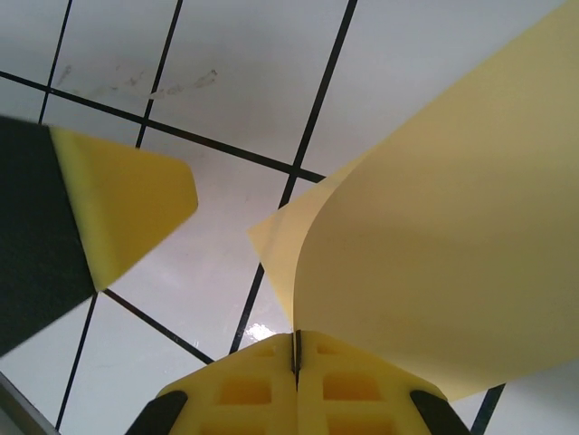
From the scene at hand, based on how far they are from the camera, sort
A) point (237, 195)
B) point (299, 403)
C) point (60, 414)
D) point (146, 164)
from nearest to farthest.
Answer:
point (299, 403) < point (146, 164) < point (237, 195) < point (60, 414)

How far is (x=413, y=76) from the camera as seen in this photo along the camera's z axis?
13.7 centimetres

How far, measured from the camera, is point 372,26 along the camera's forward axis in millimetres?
145

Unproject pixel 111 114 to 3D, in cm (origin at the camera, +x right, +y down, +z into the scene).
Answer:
(-10.6, -6.4, 21.3)

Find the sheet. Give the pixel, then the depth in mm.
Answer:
[452,245], 128 mm

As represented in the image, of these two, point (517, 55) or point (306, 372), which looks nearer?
point (306, 372)

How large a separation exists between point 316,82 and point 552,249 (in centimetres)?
10.9

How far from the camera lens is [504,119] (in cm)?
12.3

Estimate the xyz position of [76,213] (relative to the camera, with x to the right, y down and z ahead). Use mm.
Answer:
(-45, -2, 74)

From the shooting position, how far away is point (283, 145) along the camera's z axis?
0.161 metres

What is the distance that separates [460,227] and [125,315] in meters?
0.178

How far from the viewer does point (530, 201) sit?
0.118 metres

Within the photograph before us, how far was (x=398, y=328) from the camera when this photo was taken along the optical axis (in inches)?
5.28

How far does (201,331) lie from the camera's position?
177 millimetres

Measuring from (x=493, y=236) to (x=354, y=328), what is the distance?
0.061 m

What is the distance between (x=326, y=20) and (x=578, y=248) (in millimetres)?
129

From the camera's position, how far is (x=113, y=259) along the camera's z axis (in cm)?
7.9

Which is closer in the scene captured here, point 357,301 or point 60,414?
point 357,301
